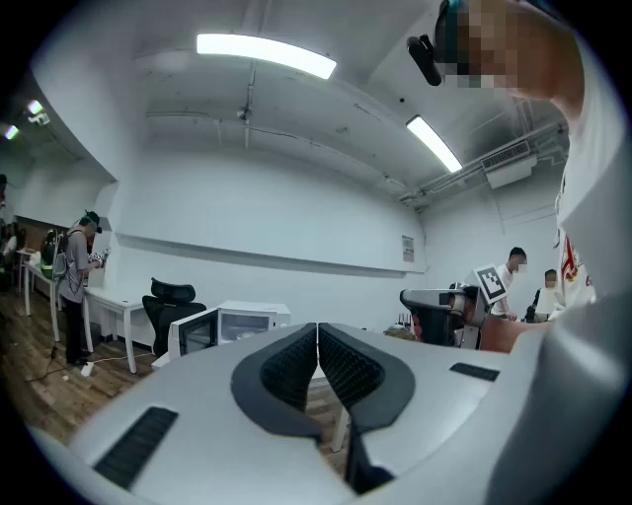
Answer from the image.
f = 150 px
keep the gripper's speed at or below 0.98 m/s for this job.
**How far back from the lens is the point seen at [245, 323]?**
That's 97 centimeters.

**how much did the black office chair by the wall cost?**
can't tell from the photo

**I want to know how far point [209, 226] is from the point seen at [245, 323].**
roughly 129 centimeters

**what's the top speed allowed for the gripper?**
the gripper can go up to 0.98 m/s.

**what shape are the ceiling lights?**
long, thin rectangles

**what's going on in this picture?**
a fisheye view past a gripper's dark jaws shows a white-walled room with desks, a black chair and a few people standing or working around it.

